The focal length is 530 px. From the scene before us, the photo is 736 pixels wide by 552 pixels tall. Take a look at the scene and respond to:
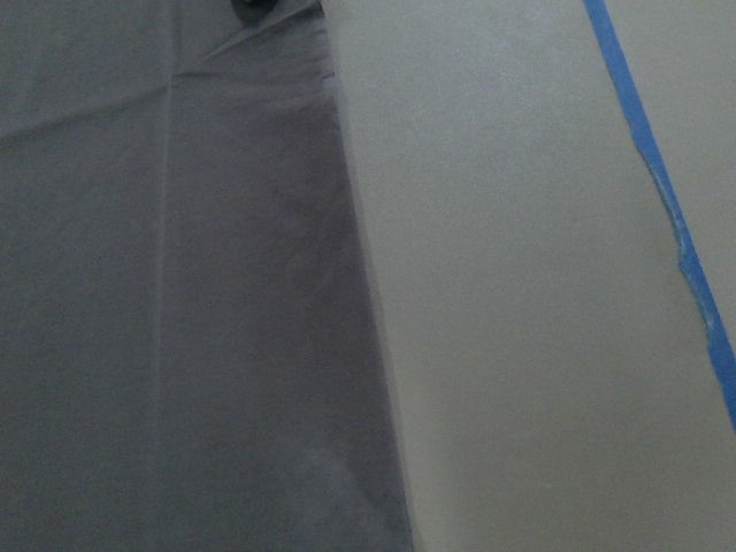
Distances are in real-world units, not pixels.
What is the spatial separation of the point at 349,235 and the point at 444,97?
9.5 cm

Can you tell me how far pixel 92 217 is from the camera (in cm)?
33.4

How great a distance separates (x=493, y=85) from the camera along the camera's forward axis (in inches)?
11.60

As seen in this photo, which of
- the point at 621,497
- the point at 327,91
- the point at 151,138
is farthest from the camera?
the point at 151,138

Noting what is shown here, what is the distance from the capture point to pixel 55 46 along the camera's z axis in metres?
0.379

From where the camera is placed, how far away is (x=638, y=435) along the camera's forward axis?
238mm

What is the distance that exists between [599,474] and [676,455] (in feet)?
0.110

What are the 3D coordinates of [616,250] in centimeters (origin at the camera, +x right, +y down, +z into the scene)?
(12.1, -1.2, 25.9)

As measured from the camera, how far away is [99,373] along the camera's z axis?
0.307 metres

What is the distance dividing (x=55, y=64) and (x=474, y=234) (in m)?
0.320

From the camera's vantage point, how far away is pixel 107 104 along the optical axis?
1.164 ft

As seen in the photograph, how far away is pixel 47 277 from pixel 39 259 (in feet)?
0.049

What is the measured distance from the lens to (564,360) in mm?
253

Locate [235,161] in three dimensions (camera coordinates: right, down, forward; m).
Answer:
(-0.081, -0.068, 0.321)

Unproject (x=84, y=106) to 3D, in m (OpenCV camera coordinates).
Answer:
(-0.193, -0.114, 0.359)

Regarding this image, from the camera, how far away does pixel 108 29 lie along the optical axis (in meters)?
0.371

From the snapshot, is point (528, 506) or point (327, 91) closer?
point (528, 506)

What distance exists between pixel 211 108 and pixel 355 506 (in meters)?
0.248

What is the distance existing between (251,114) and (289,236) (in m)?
0.085

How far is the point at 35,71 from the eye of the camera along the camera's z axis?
1.239 feet

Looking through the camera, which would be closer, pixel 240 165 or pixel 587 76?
pixel 587 76

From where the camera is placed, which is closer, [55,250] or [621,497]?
[621,497]

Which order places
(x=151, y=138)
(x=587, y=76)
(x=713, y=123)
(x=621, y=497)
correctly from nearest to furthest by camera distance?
(x=621, y=497) → (x=713, y=123) → (x=587, y=76) → (x=151, y=138)
